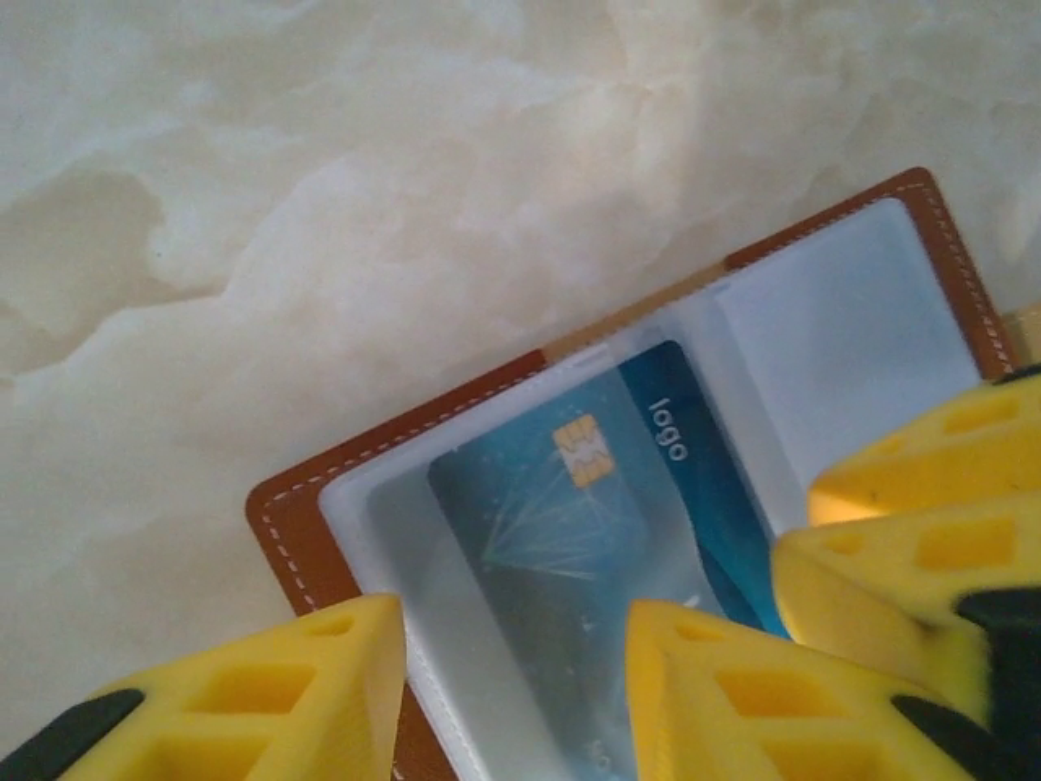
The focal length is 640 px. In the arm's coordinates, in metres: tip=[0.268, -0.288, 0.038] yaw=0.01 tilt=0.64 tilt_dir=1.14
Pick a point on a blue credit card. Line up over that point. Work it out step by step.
Blue credit card: at (605, 500)
Where the gripper would land: (493, 612)
Offset right in the image ~ 0.020 m
Offset up in the image ~ 0.018 m
Image right, in the arm's axes = (cos(yaw), sin(yaw)) = (cos(0.01), sin(0.01)) = (1.000, 0.010)
Image up, in the arm's axes = (-sin(yaw), cos(yaw)) = (-0.010, 1.000)
Move = offset right * image right + offset up * image up = 0.020 * (1.000, 0.010) + 0.018 * (-0.010, 1.000) = (0.020, 0.018) m
Goal = tip + move = (0.268, -0.288) + (0.020, 0.018) = (0.288, -0.270) m
Length of the move = sqrt(0.020**2 + 0.018**2) = 0.027 m
Already lined up (within 0.02 m)? 0.027 >= 0.02, so no
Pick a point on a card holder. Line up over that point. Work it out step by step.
Card holder: at (848, 324)
Where the gripper would land: (493, 612)
Offset right in the image ~ 0.075 m
Offset up in the image ~ 0.053 m
Image right, in the arm's axes = (cos(yaw), sin(yaw)) = (cos(0.01), sin(0.01)) = (1.000, 0.010)
Image up, in the arm's axes = (-sin(yaw), cos(yaw)) = (-0.010, 1.000)
Move = offset right * image right + offset up * image up = 0.075 * (1.000, 0.010) + 0.053 * (-0.010, 1.000) = (0.074, 0.054) m
Goal = tip + move = (0.268, -0.288) + (0.074, 0.054) = (0.342, -0.234) m
Length of the move = sqrt(0.074**2 + 0.054**2) = 0.092 m
Already lined up (within 0.02 m)? 0.092 >= 0.02, so no
